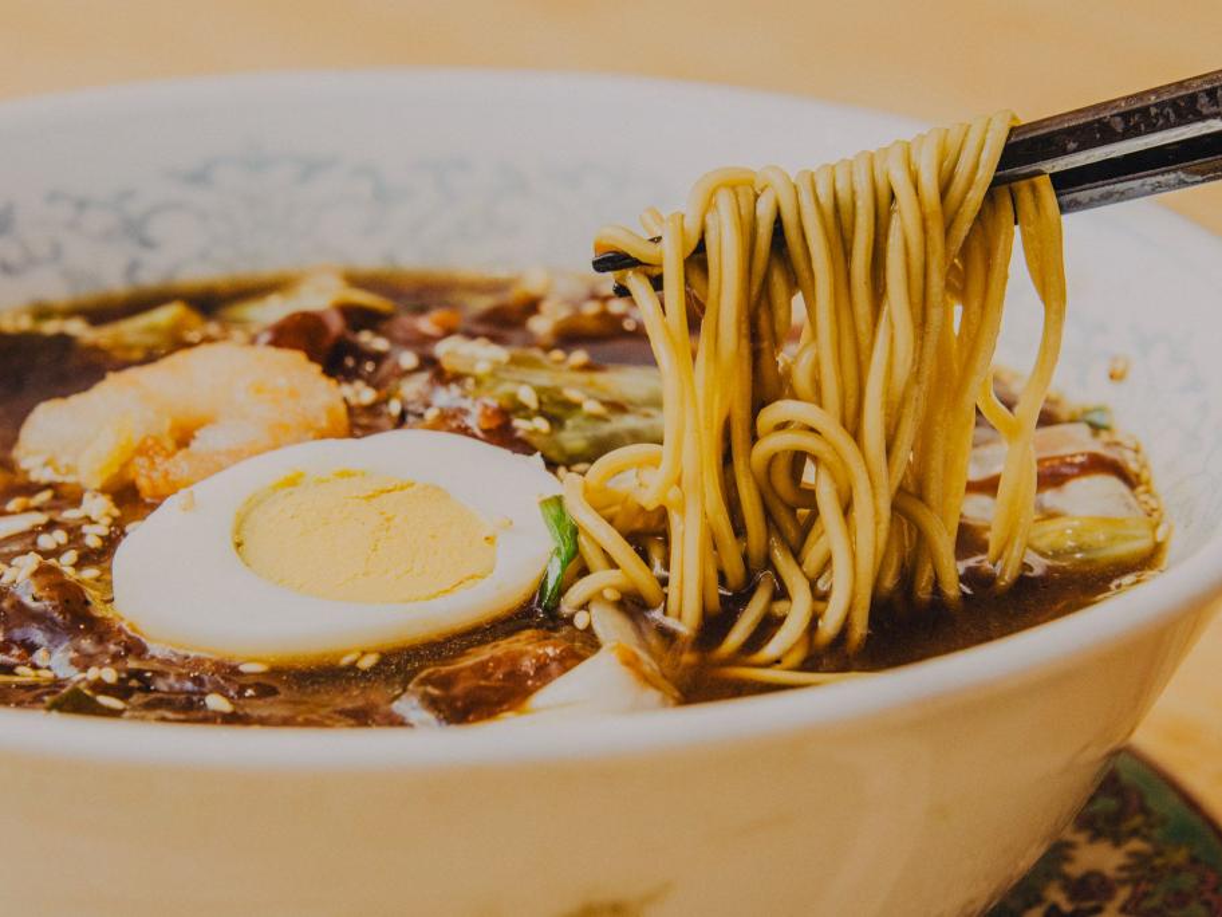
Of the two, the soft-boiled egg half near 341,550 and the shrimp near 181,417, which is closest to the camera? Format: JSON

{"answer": "soft-boiled egg half"}

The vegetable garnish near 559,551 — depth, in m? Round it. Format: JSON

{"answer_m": 0.29}

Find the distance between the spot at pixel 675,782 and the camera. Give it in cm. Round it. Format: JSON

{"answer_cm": 21}

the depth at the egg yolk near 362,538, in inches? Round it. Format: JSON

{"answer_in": 11}

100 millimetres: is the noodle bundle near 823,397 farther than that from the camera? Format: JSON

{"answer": true}

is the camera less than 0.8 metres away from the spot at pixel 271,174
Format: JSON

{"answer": true}

